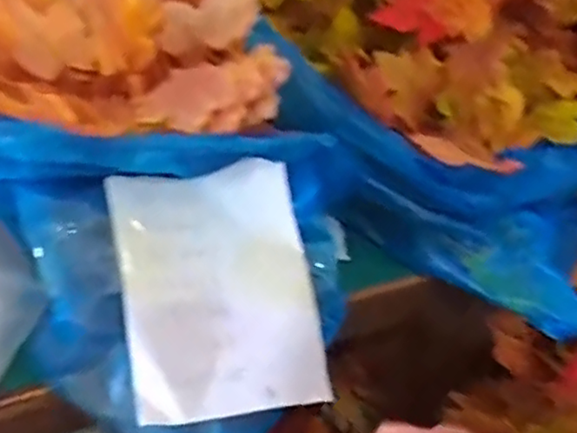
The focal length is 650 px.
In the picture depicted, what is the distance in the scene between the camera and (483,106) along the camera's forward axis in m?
0.685

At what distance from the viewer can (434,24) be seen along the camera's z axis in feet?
2.331

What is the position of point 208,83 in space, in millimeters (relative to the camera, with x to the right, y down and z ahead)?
(-60, -101, 487)

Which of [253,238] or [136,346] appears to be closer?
[136,346]

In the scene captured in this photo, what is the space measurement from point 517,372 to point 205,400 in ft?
1.512

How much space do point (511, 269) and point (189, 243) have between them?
28.0cm

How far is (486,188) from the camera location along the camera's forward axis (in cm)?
57.4

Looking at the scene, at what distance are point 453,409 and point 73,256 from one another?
0.627 metres

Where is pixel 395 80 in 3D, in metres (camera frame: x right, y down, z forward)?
(0.113, -0.144, 0.697)

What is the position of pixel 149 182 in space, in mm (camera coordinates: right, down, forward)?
(-101, -25, 467)

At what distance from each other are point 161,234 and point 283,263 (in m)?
0.092

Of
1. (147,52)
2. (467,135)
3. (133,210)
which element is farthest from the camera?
(467,135)

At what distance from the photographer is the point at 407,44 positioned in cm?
69.0

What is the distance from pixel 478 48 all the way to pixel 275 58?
28.6cm

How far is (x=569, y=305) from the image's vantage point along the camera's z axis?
1.803 ft

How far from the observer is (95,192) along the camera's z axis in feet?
1.452

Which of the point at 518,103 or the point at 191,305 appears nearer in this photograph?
the point at 191,305

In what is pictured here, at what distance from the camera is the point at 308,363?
0.454m

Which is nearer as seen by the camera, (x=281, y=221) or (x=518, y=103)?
(x=281, y=221)

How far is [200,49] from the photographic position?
0.498 metres

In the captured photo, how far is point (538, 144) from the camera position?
0.597 meters

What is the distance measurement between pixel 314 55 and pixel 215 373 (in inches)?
17.40

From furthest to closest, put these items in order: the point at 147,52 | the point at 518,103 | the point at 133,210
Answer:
the point at 518,103 → the point at 147,52 → the point at 133,210
